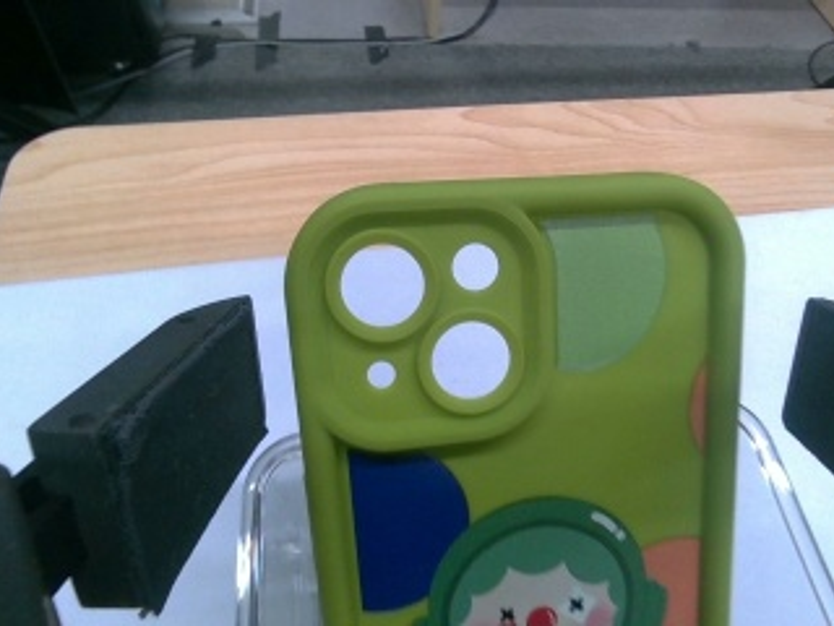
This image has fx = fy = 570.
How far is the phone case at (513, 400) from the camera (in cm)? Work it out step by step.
True size ≈ 7.6 cm
Endpoints: (298, 400), (736, 400)
Size in the image = 736 - 298 = 438 px
Distance from the camera = focal length * true size / size in the image = 570 * 7.6 / 438 = 9.9 cm
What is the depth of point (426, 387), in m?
0.095
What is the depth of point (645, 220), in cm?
9.5
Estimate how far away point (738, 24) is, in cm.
162.1
